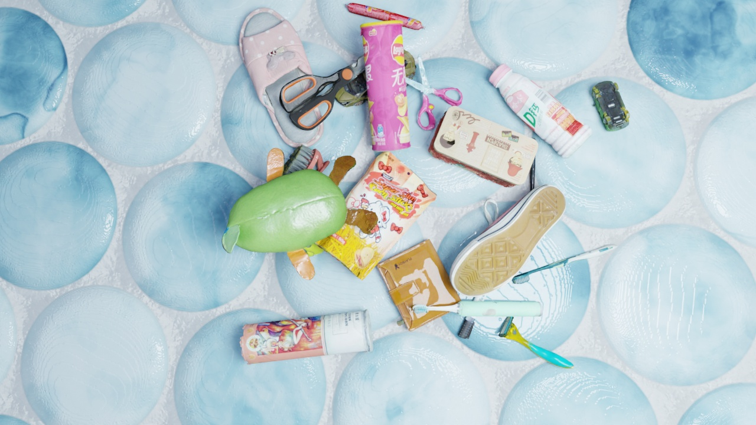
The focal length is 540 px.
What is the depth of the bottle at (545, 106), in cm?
94.5
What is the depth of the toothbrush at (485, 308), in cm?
91.5
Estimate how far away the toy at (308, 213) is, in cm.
88.4
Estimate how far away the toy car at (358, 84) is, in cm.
97.7
